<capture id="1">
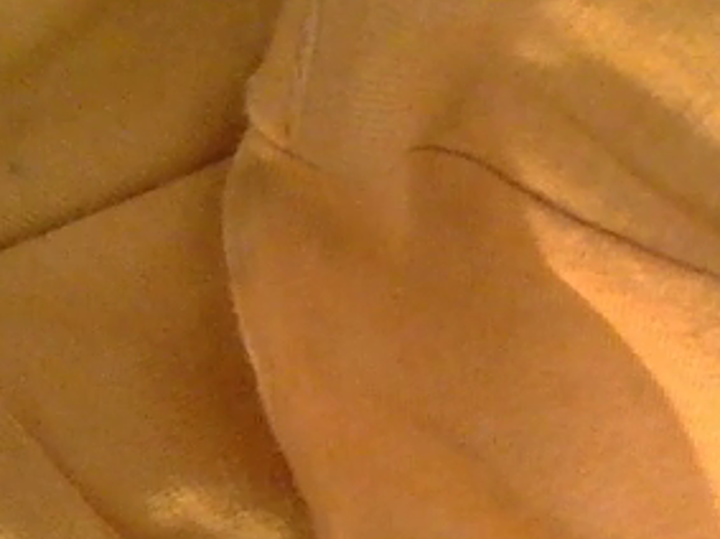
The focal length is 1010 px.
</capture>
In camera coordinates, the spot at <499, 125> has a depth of 9.4cm.
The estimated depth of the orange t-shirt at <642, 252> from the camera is 9.8cm.
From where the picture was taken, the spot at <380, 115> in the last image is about 8.9cm away.
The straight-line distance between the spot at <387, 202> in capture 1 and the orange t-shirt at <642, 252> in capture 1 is 2.6cm.
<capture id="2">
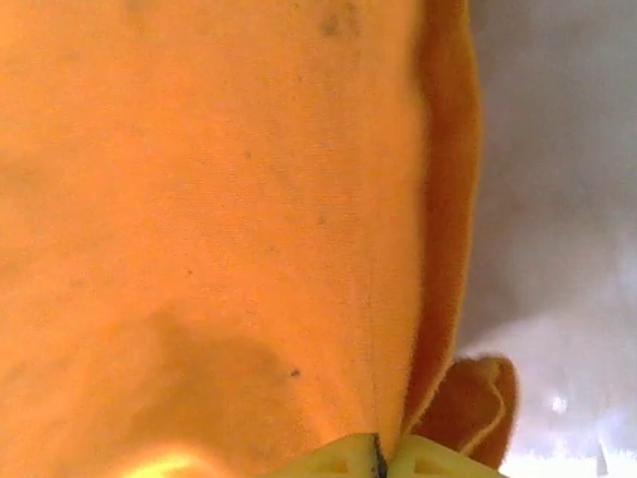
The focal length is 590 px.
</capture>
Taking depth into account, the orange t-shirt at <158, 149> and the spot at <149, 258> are 3.2cm apart.
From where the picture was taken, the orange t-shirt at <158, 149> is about 16.7cm away.
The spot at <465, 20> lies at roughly 12.1cm from the camera.
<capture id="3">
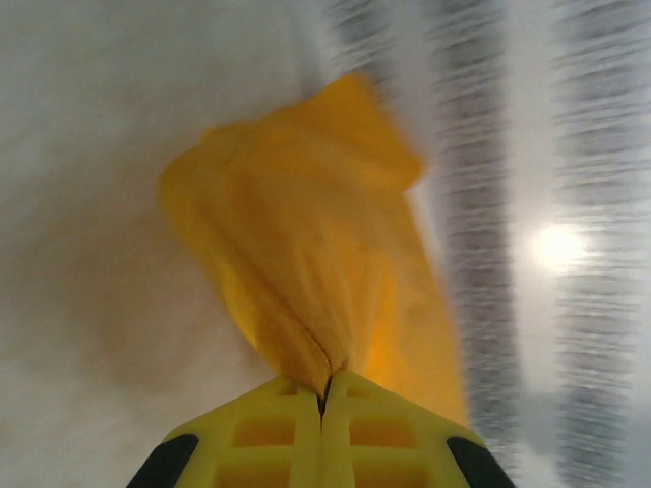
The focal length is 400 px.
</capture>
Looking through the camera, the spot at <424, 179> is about 55.6cm away.
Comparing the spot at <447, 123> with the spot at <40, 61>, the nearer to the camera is the spot at <40, 61>.
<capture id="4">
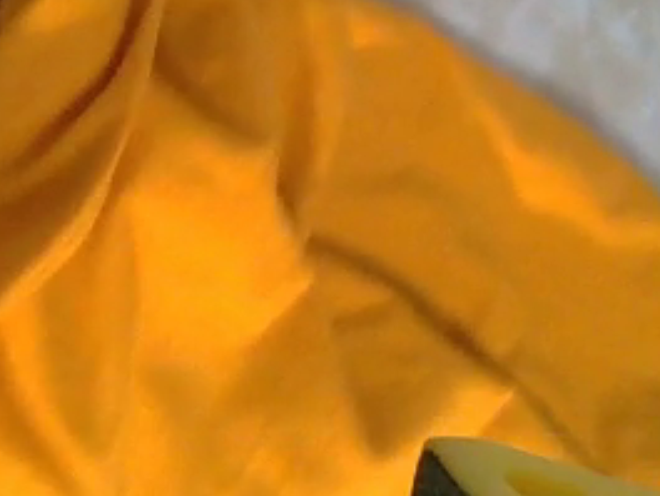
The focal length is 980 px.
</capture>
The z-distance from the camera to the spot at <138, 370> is 23.0cm.
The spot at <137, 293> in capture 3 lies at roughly 34.5cm from the camera.
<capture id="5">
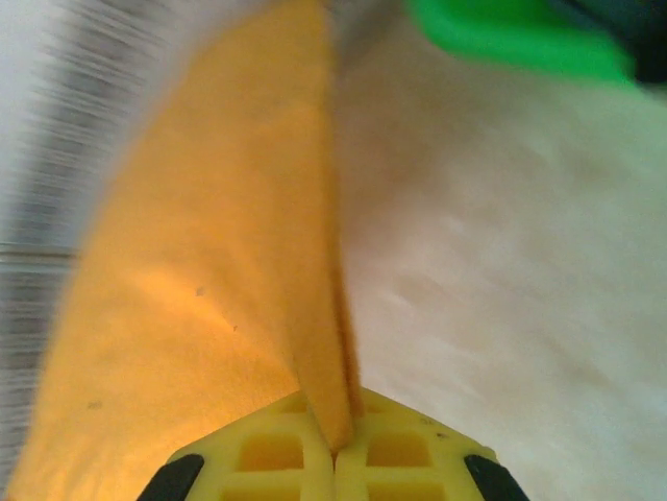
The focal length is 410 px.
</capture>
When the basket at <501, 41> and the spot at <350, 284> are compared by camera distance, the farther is the spot at <350, 284>.
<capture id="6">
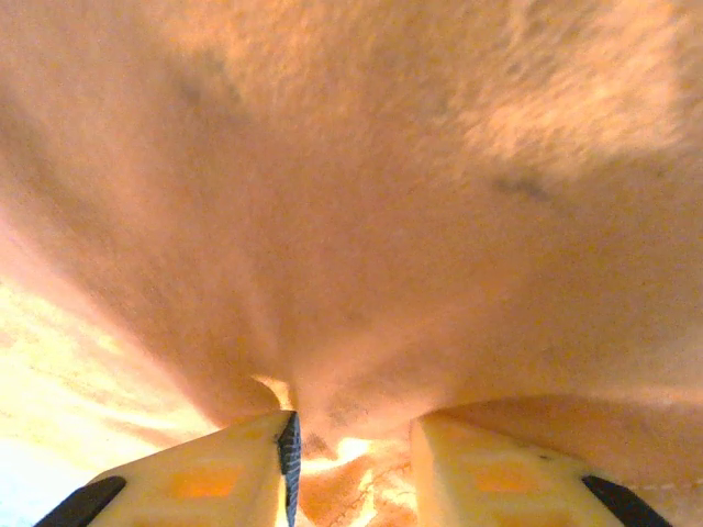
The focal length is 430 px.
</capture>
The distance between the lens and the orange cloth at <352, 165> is 5.9cm.
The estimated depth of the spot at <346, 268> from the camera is 7.1cm.
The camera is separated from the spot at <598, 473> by 6.4cm.
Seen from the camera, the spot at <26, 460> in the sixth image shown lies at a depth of 17.5cm.
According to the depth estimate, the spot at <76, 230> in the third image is 30.2cm from the camera.
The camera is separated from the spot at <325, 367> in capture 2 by 15.4cm.
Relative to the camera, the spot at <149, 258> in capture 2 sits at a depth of 17.7cm.
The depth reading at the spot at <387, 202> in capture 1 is 9.3cm.
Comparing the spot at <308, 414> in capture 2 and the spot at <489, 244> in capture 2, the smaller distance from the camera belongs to the spot at <489, 244> in capture 2.
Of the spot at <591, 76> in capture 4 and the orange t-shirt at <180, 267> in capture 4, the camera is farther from the spot at <591, 76> in capture 4.
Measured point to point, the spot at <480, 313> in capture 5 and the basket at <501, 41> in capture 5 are 18.6cm apart.
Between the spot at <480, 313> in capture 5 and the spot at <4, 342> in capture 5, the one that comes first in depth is the spot at <480, 313> in capture 5.
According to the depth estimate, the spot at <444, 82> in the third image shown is 49.0cm from the camera.
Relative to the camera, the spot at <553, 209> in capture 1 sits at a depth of 9.8cm.
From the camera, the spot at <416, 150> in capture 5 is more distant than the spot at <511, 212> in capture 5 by 6.6cm.
